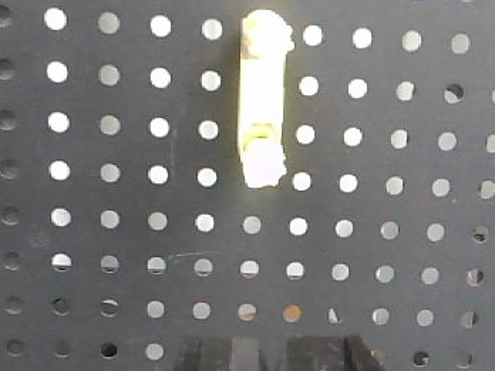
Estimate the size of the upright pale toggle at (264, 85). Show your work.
Real span ≈ 5.6 cm
Endpoints: (260, 188), (267, 11)
Span in the image = √((267 - 260)² + (188 - 11)²) = 177 px
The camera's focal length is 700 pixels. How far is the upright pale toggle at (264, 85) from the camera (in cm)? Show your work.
Distance from the camera = focal length × real span / span in the image = 700 × 5.6 / 177 = 22.1 cm
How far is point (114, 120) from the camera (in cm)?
22.9
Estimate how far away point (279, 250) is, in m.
0.244
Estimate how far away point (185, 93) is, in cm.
22.9
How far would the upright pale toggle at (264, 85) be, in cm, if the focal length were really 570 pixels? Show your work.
Distance from the camera = focal length × real span / span in the image = 570 × 5.6 / 177 = 18.0 cm
